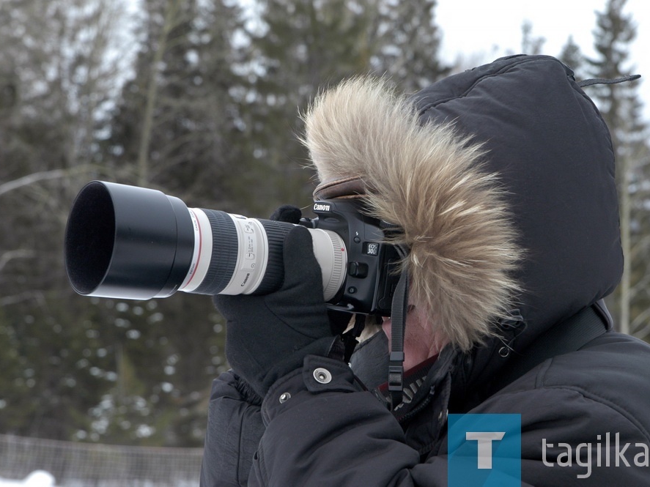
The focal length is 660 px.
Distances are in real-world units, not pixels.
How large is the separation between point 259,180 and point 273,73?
5.68 feet

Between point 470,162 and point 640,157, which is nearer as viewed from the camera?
point 470,162

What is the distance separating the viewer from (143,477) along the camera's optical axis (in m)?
7.36

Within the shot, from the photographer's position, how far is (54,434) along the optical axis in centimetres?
1160

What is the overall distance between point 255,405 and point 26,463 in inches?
275

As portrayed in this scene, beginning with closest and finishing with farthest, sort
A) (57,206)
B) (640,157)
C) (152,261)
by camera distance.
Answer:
(152,261) < (57,206) < (640,157)

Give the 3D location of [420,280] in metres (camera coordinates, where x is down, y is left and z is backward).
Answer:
(0.06, -0.14, -1.00)

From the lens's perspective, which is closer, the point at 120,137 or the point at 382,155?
the point at 382,155

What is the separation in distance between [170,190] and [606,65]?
8029 mm

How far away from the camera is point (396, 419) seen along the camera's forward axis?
0.95 m

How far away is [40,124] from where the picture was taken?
12.1 m

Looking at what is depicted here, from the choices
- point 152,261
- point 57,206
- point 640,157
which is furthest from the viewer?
point 640,157

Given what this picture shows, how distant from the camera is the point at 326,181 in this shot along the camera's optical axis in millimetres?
1169

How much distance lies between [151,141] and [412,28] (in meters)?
5.54

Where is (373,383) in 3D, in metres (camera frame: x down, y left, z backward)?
(0.25, -0.09, -1.18)

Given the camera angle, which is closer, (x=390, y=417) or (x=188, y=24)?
(x=390, y=417)

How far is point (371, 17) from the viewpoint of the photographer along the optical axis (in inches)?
439

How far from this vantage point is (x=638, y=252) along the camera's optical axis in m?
13.8

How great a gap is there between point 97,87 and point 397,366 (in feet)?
39.7

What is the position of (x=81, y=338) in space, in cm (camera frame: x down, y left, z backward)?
(162, 414, -1139)

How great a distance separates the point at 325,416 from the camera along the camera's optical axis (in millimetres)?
866

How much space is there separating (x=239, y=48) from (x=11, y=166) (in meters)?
4.70

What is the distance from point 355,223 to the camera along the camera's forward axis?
41.0 inches
